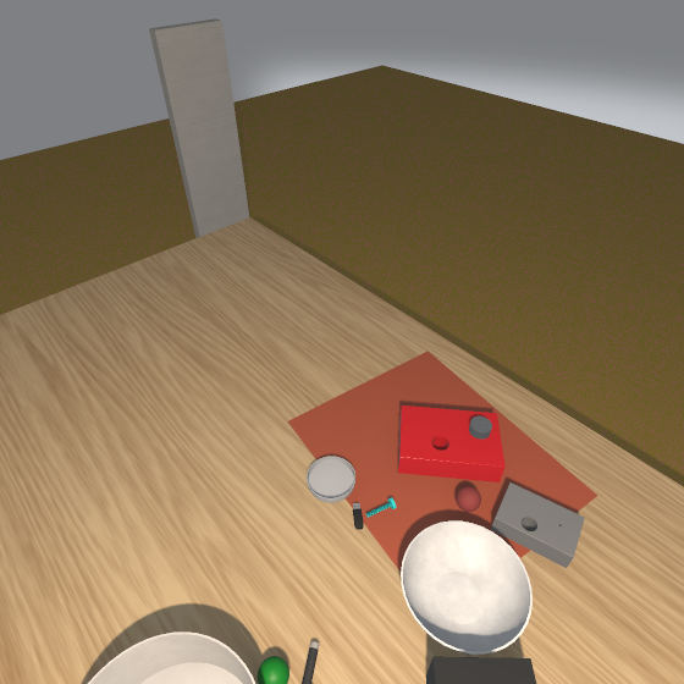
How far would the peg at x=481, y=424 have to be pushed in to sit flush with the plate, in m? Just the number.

0.019

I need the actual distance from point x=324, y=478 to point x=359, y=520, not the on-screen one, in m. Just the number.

0.107

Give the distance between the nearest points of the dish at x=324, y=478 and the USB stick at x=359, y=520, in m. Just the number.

0.017

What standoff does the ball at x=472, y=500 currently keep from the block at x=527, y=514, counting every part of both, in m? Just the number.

0.030

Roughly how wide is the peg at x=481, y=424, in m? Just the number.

0.039

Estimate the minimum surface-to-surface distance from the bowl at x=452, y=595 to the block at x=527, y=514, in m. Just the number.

0.044

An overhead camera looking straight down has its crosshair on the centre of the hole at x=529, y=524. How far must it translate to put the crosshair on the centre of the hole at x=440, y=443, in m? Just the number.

0.196

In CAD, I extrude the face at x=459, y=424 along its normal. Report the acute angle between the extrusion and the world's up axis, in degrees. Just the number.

0

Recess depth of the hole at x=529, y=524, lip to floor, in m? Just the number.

0.026

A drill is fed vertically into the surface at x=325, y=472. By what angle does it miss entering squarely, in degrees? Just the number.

0

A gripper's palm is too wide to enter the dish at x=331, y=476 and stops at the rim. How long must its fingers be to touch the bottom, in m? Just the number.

0.013

